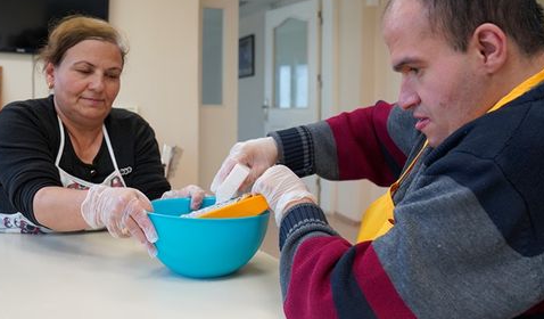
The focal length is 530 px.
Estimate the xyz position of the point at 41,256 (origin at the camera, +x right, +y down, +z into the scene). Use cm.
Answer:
(-44, 19, 102)

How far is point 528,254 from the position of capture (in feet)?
1.90

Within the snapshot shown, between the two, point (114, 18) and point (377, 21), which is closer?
point (114, 18)

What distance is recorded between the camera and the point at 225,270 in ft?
2.94

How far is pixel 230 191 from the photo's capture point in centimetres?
102

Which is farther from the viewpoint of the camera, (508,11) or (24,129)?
(24,129)

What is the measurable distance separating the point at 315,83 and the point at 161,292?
405cm

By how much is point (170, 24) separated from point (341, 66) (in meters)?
1.65

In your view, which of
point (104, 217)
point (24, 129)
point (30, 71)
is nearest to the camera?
point (104, 217)

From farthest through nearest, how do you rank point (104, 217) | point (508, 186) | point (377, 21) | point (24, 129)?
point (377, 21) > point (24, 129) > point (104, 217) > point (508, 186)

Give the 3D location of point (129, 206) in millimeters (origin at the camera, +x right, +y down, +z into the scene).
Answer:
(-246, 81, 911)

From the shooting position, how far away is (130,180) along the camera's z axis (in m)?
1.46

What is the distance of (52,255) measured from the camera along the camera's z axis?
1032mm

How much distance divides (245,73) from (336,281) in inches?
239

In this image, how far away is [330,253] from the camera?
0.67 meters

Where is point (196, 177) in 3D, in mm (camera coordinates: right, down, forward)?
(-529, 123, 3694)

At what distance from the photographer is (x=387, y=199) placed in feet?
3.03

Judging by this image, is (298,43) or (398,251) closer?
(398,251)

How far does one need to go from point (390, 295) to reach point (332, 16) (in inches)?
166

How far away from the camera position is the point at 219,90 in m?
4.13

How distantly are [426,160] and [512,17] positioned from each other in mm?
212

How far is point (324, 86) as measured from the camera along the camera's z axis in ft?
15.4

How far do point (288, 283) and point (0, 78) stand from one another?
3024mm
